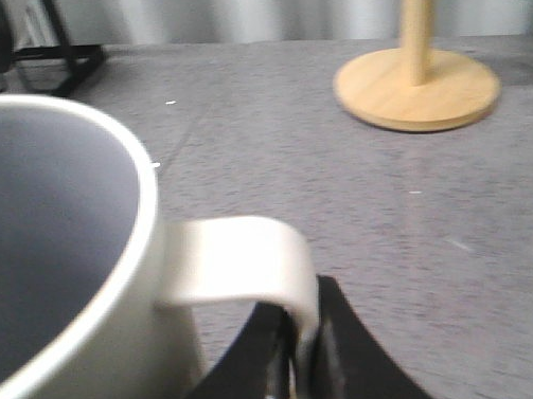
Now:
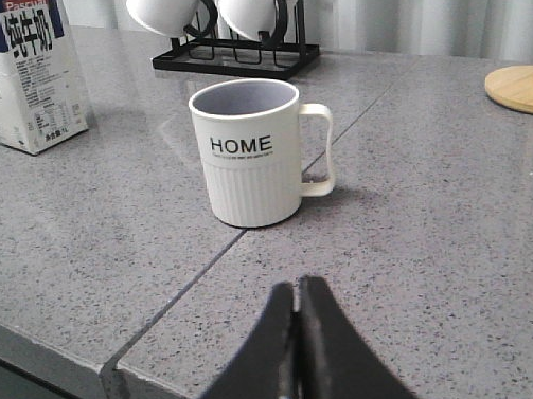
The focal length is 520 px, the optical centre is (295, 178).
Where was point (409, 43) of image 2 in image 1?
[228, 27]
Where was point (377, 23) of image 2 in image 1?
[180, 3]
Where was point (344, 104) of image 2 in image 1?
hidden
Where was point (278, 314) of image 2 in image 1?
on the gripper
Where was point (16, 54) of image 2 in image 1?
out of view
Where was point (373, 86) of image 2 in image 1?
[182, 108]
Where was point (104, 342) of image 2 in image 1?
out of view
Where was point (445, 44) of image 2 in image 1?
[275, 24]
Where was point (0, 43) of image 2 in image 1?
out of view
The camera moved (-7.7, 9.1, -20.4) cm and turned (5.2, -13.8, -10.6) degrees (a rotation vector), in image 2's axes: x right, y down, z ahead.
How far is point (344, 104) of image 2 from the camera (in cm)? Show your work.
Match in image 1: hidden, so can't triangulate
Depth ≈ 61.5 cm
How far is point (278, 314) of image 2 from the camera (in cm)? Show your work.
Match in image 1: it moves with the camera, so can't triangulate
Depth ≈ 9.6 cm
